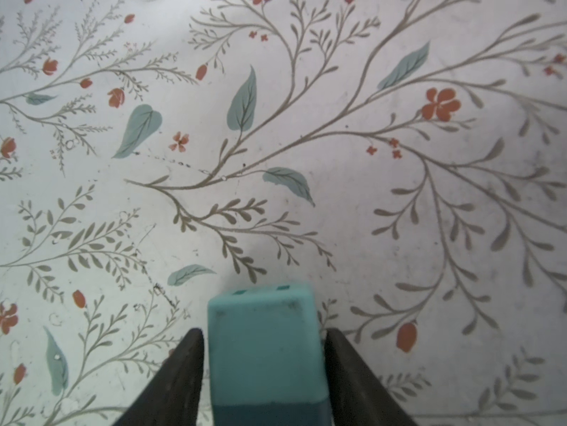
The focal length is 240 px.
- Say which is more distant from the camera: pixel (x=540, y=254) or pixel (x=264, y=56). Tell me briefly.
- Pixel (x=264, y=56) sits farther back.
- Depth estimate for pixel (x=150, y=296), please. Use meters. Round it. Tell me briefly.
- Depth: 0.11 m.
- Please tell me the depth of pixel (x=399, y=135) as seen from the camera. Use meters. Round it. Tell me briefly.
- Its depth is about 0.11 m.
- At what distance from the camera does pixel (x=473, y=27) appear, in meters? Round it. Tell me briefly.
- The depth is 0.12 m.
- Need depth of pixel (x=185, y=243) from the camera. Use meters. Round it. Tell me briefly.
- 0.12 m from the camera.
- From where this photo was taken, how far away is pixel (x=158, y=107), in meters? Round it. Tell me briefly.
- That's 0.13 m.
